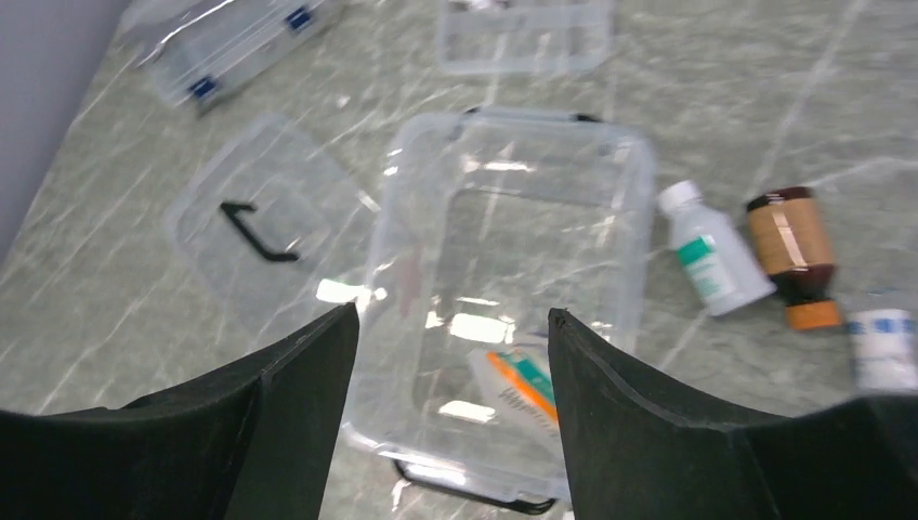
With 12 o'clock as straight ahead, which is closer to the direction of the brown bottle at (785,224) for a viewer in front of the camera looking back at it: 3 o'clock or 9 o'clock?
Options: 9 o'clock | 3 o'clock
9 o'clock
Which way should I slide the picture under the crop box to centre the white bottle at (731,282), left or right?
Options: left | right
left
If the camera pans steadily, which direction, left or right, makes the orange cap at (817,314) drop out of view soonest?
Options: left | right
left
Judged from the camera's view, is the sentence 'the orange cap at (817,314) is not on the gripper's left' true or false?
Options: true | false
true
